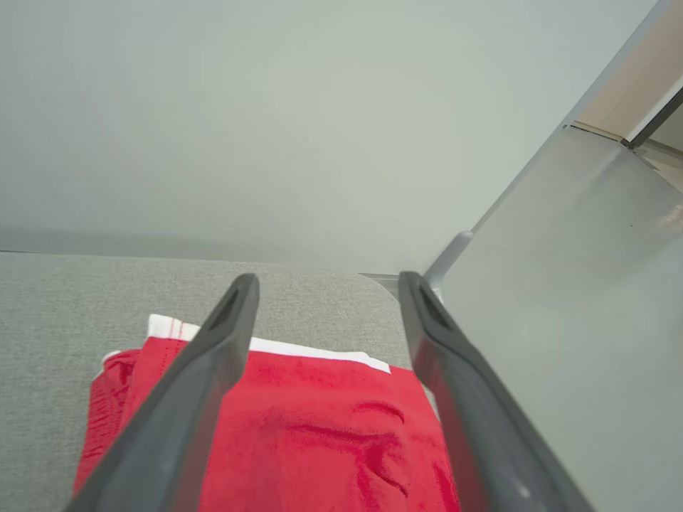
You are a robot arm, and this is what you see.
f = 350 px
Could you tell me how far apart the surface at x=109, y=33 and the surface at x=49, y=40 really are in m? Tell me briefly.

The 3D distance between the surface at x=109, y=33 and the surface at x=49, y=40 comes to 0.065 m.

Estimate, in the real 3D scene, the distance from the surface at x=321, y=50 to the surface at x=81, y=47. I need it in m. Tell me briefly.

The distance separating the surface at x=321, y=50 and the surface at x=81, y=47 is roughly 0.281 m.

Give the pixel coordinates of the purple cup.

I don't see a purple cup.

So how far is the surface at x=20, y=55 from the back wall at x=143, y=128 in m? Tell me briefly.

From the surface at x=20, y=55 to the back wall at x=143, y=128 it is 0.146 m.

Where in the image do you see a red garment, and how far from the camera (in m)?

x=314, y=441, 0.222 m

